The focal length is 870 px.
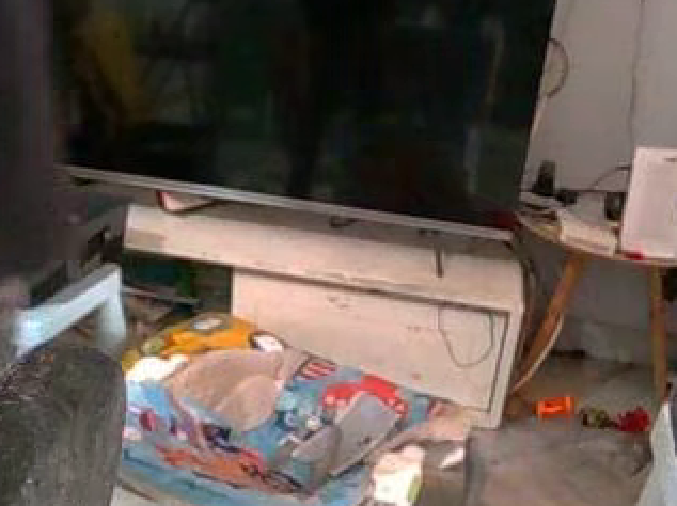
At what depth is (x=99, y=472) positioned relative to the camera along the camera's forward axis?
0.09 metres

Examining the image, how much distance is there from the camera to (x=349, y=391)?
1448 millimetres

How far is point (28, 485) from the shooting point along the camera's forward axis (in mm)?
70

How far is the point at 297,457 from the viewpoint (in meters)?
1.34

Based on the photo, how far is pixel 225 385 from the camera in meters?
1.34

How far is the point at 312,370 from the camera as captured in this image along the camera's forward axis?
1510mm

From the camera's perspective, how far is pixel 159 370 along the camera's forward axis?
124.3cm

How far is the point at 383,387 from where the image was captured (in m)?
1.46
